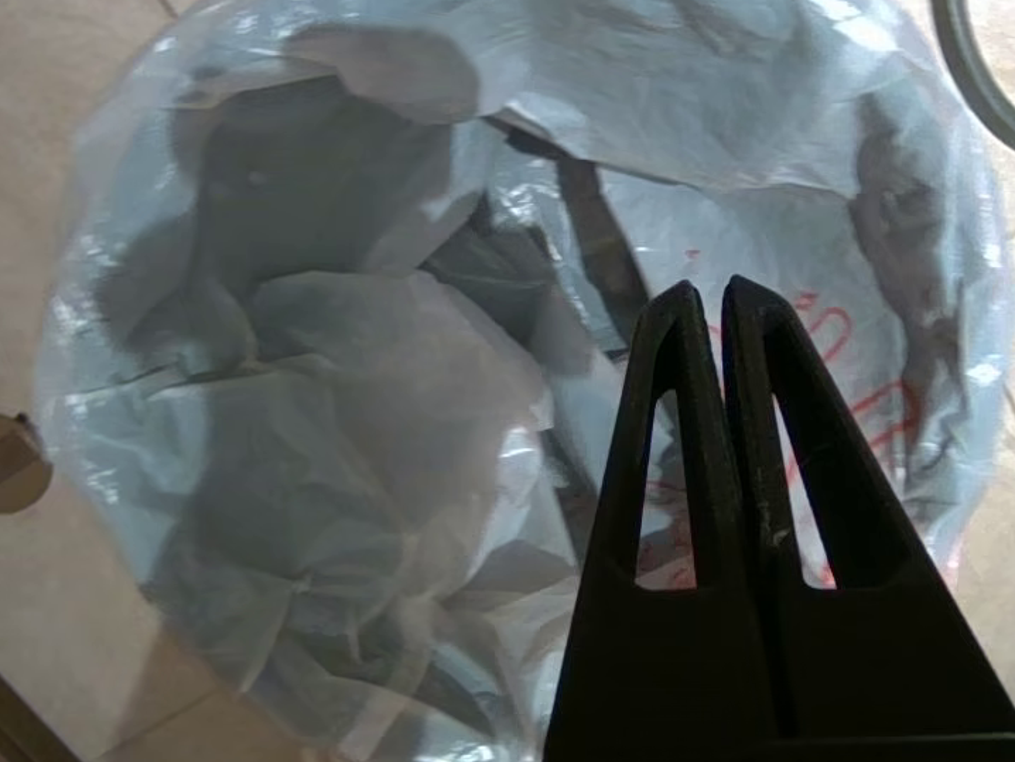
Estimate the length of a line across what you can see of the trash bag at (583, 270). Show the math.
Actual size ≈ 24.8 cm
Edges: (113, 533), (940, 71)
Size in the image = sqrt((940 - 113)^2 + (533 - 71)^2) = 947 px
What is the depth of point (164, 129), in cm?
20.6
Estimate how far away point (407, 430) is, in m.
0.304
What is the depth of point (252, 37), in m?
0.199
